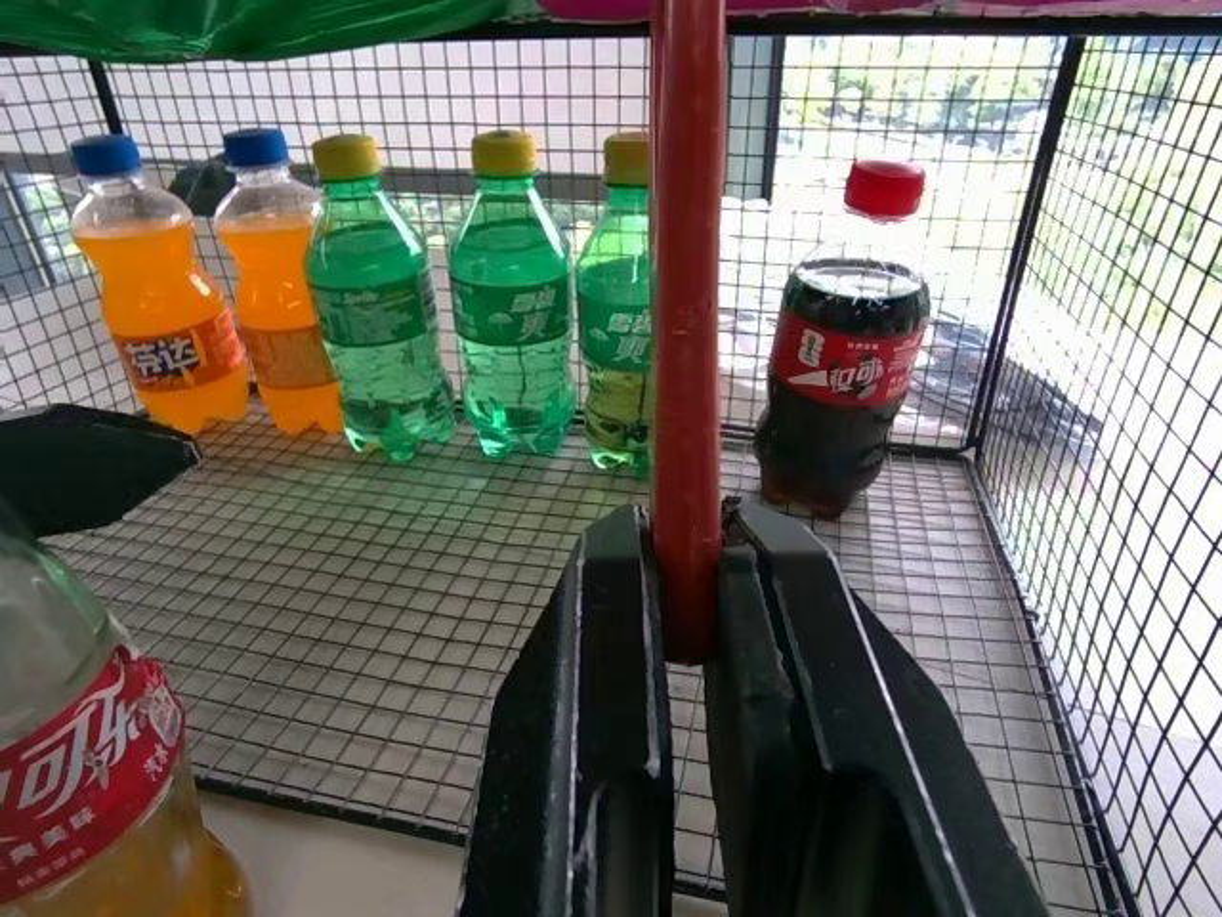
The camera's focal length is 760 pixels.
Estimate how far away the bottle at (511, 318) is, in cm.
36.9
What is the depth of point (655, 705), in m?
0.062
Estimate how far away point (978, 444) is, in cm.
39.0
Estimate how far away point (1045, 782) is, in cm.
23.4
